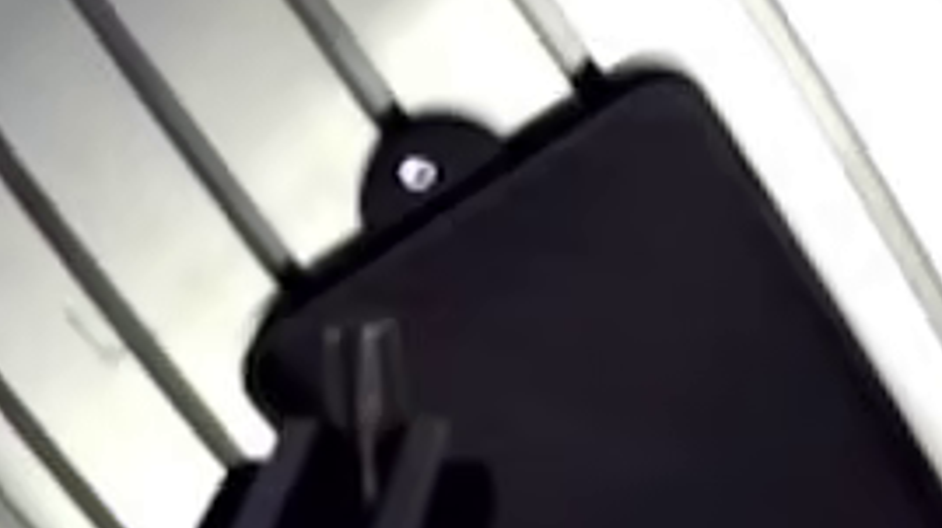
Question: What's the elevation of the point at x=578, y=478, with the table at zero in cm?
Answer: 0.0 centimeters.

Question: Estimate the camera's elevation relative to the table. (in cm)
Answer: 35.6 centimeters.

